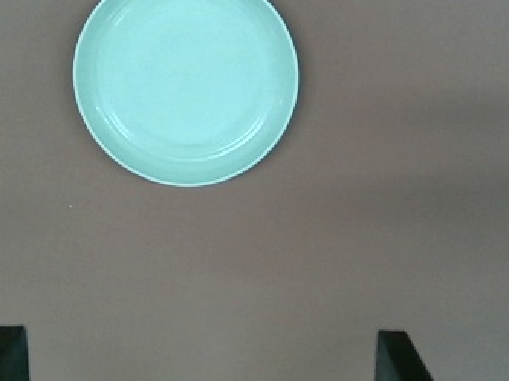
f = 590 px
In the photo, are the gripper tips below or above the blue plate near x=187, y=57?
Below
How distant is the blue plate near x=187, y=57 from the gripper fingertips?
About 40cm
